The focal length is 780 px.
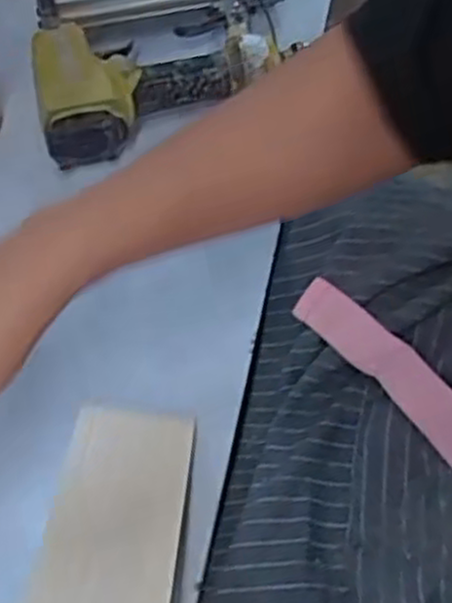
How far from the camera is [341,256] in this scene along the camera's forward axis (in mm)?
538

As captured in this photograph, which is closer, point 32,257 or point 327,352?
point 32,257

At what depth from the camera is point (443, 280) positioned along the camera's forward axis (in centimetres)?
50.3

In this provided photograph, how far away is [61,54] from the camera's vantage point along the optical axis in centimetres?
57.3

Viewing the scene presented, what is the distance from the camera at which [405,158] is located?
16.23 inches

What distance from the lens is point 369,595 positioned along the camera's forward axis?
1.450ft

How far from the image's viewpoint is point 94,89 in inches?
21.91

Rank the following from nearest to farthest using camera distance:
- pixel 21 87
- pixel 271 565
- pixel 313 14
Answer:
pixel 271 565, pixel 21 87, pixel 313 14

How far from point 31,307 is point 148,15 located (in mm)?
348

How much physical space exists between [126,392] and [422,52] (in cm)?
28.9

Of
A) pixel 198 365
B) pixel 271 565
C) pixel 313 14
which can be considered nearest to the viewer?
pixel 271 565

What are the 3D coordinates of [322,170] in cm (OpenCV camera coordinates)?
(5.1, -6.9, 40.6)

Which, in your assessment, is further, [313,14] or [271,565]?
[313,14]

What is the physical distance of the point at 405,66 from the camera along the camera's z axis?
14.68 inches

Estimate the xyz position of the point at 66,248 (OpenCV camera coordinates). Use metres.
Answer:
(-0.078, -0.026, 0.374)

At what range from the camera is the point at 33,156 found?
0.601 metres

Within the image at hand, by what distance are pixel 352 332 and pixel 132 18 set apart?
32.4 centimetres

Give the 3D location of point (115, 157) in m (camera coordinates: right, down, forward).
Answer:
(-0.085, -0.111, 0.584)

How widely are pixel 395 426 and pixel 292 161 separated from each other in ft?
0.589

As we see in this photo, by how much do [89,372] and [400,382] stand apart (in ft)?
0.664

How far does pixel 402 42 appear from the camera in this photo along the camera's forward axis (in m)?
0.367

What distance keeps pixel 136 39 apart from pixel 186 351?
0.893ft
